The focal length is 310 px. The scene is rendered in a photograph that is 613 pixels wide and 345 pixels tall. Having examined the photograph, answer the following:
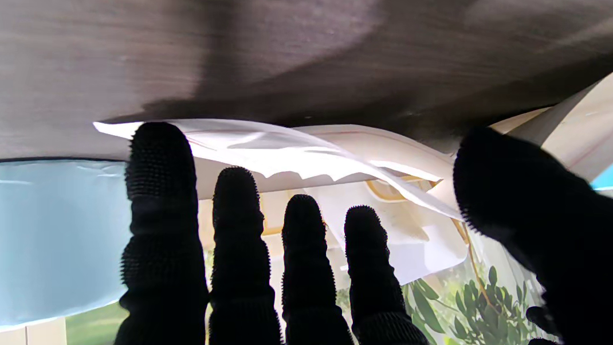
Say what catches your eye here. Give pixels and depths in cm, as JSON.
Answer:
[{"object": "pale blue roll", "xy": [22, 244], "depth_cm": 11.6}]

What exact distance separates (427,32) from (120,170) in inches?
5.64

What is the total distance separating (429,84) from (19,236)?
0.534 feet

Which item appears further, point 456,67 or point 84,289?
point 84,289

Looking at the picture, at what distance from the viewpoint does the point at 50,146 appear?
0.358 ft

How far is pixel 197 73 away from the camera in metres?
0.073

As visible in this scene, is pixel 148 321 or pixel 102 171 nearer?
pixel 148 321

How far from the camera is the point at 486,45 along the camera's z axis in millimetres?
86

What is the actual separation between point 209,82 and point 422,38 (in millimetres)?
53

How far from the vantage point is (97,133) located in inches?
4.13

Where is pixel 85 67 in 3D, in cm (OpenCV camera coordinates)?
(-4.6, -2.2, 6.3)

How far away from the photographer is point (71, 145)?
4.46 inches

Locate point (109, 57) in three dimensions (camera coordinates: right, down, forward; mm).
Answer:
(-39, -23, 61)

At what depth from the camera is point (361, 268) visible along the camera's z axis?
11.8 cm

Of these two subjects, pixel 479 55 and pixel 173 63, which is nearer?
pixel 173 63

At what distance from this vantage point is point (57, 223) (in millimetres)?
124

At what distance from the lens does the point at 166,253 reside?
0.078m

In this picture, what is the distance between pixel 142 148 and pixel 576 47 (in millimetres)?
129
